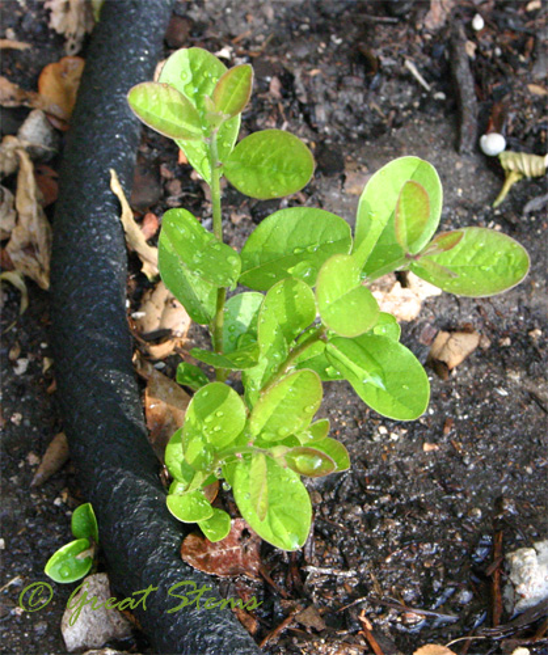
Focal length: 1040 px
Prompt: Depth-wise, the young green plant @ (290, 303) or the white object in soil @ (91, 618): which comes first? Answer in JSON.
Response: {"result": "young green plant"}

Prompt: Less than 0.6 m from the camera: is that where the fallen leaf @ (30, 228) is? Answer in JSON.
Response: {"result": true}

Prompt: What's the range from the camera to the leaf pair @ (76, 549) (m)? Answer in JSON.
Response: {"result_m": 0.251}

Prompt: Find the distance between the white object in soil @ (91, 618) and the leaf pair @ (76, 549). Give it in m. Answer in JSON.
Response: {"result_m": 0.017}

